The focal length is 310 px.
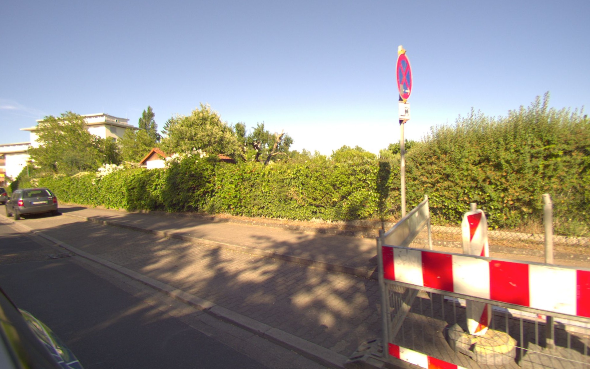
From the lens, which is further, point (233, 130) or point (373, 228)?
point (233, 130)

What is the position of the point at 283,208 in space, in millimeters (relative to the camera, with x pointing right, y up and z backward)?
(-201, -694, -8547)

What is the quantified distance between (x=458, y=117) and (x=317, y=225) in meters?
3.80

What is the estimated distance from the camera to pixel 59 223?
43.3 ft

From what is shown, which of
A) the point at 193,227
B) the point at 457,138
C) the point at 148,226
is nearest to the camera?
the point at 457,138

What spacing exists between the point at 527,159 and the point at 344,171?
3.30 meters

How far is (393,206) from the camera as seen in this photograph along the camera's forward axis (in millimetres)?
6505

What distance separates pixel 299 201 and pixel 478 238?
4134 millimetres

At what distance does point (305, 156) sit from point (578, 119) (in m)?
5.37

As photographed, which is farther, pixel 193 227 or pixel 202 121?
pixel 202 121

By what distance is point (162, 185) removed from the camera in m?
12.6

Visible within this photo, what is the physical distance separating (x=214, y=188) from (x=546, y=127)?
8795 mm

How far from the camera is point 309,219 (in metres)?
7.96

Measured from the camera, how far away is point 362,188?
23.0 ft

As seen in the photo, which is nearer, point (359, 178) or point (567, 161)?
point (567, 161)

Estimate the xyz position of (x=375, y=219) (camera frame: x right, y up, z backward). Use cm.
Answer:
(192, -79, -688)

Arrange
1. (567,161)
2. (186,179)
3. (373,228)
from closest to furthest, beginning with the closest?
(567,161)
(373,228)
(186,179)

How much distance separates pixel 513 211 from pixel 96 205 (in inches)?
770

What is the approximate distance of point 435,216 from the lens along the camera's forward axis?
19.6 ft

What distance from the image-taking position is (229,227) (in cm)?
861

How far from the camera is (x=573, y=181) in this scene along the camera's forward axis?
4661 mm

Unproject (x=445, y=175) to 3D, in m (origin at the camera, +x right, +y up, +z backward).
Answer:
(2.92, 0.16, -5.76)

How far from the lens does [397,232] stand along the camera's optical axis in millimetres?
6240
